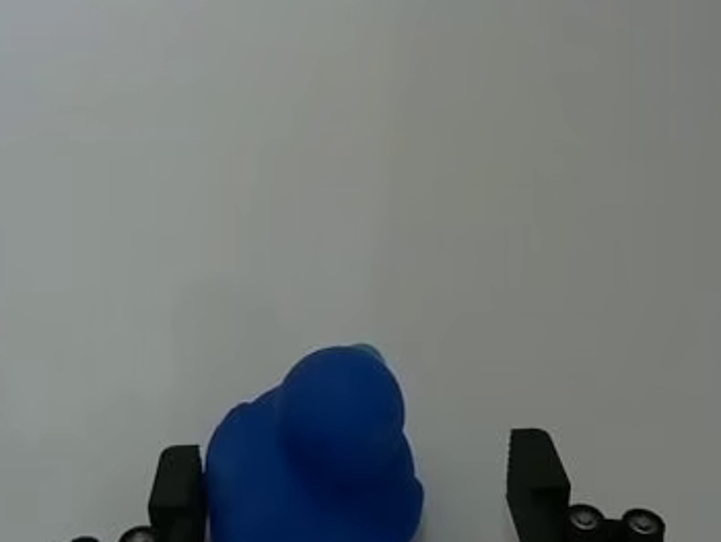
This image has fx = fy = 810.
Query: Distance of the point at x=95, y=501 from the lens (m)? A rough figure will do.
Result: Estimated at 0.18 m.
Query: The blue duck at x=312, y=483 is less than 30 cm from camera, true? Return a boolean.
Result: True
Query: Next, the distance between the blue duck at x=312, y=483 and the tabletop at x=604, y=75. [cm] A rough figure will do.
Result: About 20 cm apart.
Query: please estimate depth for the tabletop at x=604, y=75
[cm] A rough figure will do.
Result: Roughly 29 cm.
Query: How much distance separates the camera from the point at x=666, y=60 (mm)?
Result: 303 mm from the camera.
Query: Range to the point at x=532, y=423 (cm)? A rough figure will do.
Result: I'd estimate 21 cm.
